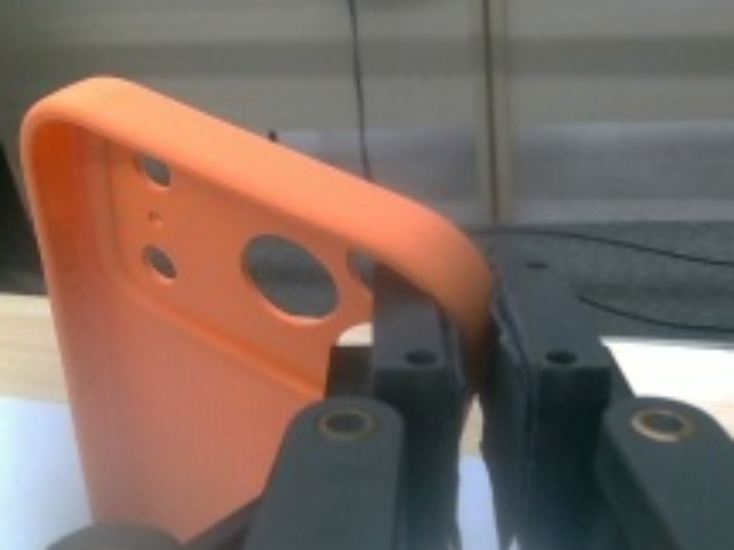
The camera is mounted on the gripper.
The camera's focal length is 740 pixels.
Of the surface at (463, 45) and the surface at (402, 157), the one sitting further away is the surface at (402, 157).
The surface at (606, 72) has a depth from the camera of 1.34 metres.
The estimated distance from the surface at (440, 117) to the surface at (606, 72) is 0.33 metres.
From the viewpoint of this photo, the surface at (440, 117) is 1.46 metres away.
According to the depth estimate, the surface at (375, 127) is 1.50 metres from the camera.
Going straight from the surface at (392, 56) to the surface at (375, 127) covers 0.16 metres.
